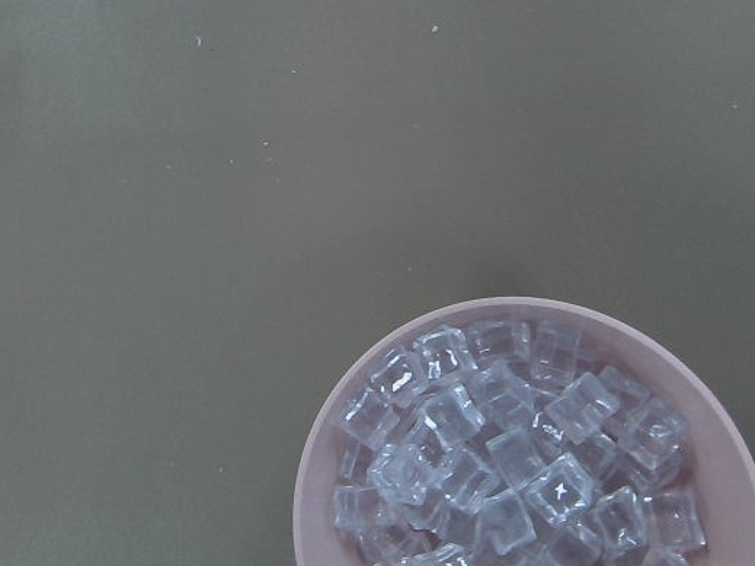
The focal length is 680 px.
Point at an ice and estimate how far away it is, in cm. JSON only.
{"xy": [584, 406], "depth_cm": 32.0}
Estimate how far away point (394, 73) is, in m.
0.42
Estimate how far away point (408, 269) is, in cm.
40.2
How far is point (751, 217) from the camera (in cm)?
37.1
